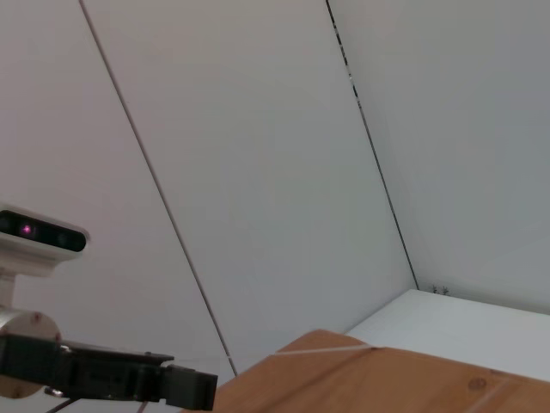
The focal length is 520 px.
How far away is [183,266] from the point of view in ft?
2.801

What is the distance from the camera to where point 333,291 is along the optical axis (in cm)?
99.1

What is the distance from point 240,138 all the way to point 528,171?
1.470ft

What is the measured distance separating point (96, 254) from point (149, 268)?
83 millimetres

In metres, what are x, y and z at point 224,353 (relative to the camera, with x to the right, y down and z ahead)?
(-0.096, 0.250, 0.896)

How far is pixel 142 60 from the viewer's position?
0.803 m

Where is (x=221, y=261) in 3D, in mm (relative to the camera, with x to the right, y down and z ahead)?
(-101, 91, 882)

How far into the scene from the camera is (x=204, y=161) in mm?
859

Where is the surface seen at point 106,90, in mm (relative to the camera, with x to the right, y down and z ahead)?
(-261, -175, 783)

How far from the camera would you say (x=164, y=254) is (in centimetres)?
83.8

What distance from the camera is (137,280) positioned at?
2.690 feet

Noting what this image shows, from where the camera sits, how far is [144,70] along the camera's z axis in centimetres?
80.6

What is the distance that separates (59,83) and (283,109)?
0.362 metres

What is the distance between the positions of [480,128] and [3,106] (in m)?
0.681

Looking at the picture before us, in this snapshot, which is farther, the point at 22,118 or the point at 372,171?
the point at 372,171

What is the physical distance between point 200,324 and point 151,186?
246 millimetres

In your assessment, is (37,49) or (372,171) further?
(372,171)

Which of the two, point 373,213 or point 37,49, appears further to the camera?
point 373,213

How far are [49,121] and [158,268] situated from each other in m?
0.271

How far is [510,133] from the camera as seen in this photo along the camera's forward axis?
74.0cm

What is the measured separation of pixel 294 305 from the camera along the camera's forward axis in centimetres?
95.4
